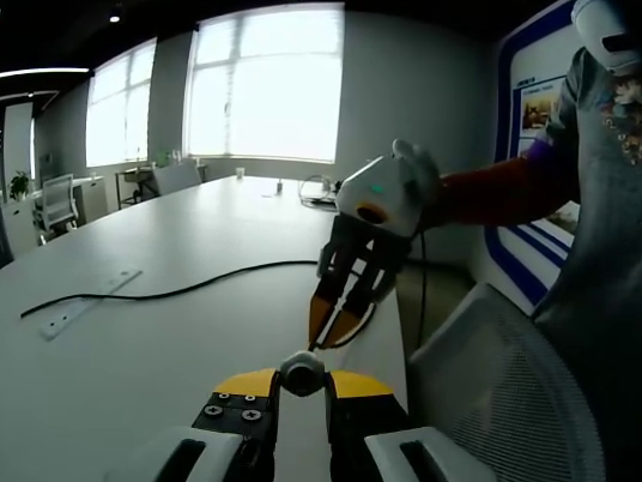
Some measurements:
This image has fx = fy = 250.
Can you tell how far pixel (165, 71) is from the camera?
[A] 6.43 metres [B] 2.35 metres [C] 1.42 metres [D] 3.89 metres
[B]
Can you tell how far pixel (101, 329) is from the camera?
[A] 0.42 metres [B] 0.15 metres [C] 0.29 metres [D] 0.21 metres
[C]
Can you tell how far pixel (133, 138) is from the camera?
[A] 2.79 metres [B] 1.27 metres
[A]
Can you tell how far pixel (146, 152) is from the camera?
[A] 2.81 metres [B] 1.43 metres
[A]
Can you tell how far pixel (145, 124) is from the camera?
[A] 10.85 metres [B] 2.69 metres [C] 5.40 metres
[B]
